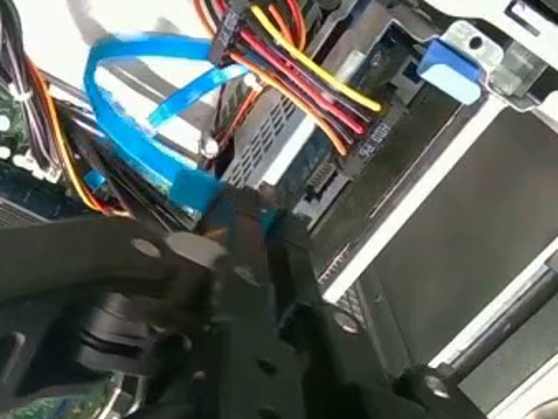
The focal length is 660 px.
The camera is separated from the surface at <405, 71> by 18.4cm.
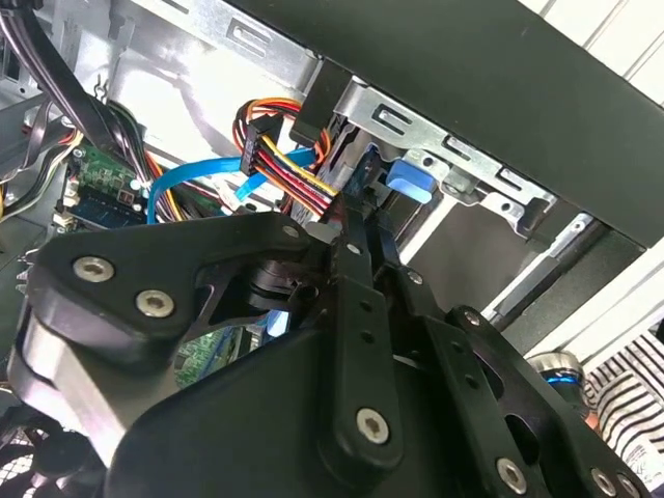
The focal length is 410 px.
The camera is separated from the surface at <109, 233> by 7.9cm.
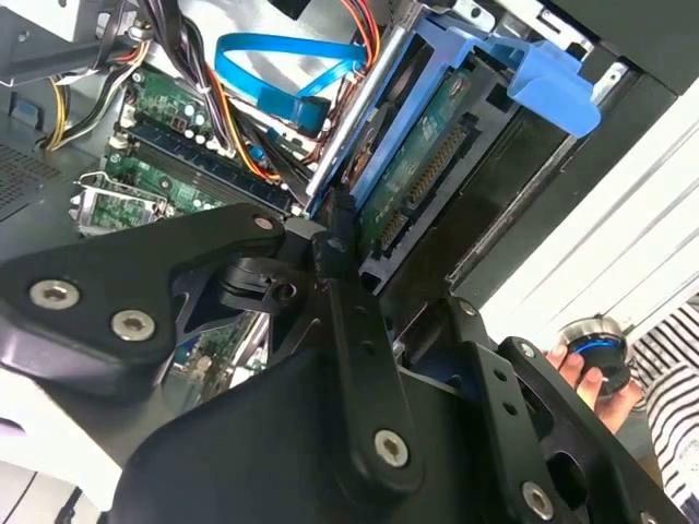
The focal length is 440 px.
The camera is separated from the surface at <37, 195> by 29.9cm.
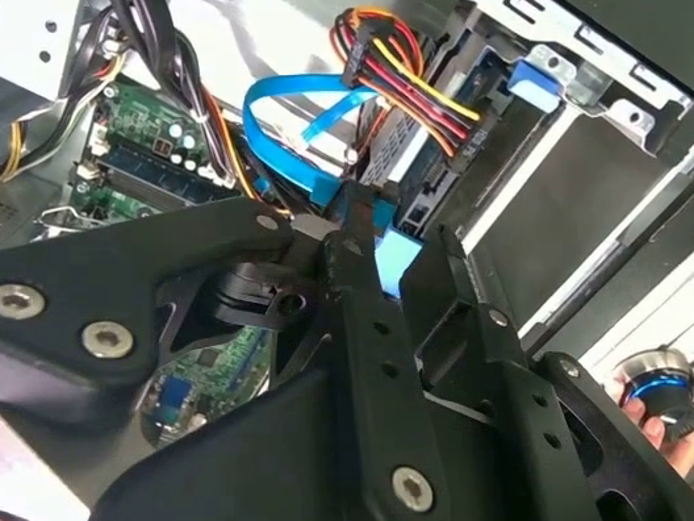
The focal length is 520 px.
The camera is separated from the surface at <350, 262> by 10.8cm.
